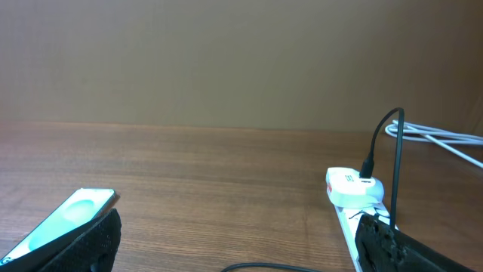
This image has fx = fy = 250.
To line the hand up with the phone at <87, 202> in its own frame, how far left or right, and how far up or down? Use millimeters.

left: 231 mm, then down: 175 mm

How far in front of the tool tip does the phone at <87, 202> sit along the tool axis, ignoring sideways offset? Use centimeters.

about 22.0 cm

